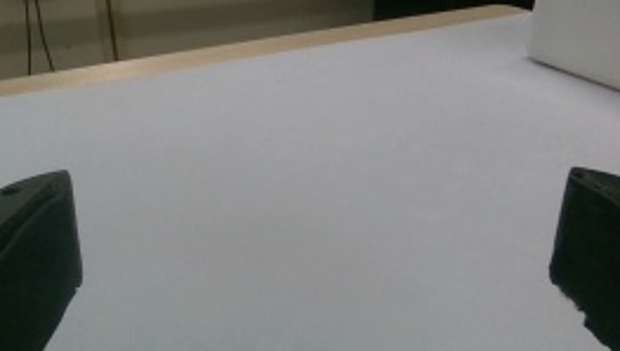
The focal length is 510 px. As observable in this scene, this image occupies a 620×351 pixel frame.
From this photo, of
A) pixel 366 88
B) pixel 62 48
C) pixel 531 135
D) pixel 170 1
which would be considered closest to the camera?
pixel 531 135

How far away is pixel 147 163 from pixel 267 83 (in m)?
0.139

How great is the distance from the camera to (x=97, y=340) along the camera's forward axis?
0.622 feet

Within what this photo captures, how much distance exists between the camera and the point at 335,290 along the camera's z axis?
0.222 meters

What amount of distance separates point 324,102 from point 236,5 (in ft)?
4.407

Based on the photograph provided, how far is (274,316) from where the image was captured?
207 millimetres

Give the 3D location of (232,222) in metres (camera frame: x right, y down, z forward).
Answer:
(-0.039, 0.023, 0.255)

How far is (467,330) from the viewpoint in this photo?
20.8cm

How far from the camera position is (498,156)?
32.8 centimetres

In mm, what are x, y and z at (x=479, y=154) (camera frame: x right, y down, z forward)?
(104, -14, 328)

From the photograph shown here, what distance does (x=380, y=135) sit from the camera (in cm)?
34.1

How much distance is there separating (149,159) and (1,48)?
122.7cm

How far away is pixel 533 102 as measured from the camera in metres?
0.399

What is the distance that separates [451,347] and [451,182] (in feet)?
0.387

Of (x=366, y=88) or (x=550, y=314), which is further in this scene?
(x=366, y=88)

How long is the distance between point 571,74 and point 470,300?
12.05 inches

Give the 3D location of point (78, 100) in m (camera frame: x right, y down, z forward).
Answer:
(-0.166, -0.054, 0.352)

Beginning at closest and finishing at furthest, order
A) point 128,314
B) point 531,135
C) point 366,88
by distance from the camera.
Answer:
point 128,314 < point 531,135 < point 366,88

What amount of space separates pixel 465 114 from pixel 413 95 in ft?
0.143

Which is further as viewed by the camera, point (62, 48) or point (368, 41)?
point (62, 48)

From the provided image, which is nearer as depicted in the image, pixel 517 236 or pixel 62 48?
pixel 517 236

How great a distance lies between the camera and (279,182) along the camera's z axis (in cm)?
28.7

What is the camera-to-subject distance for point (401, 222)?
0.868ft
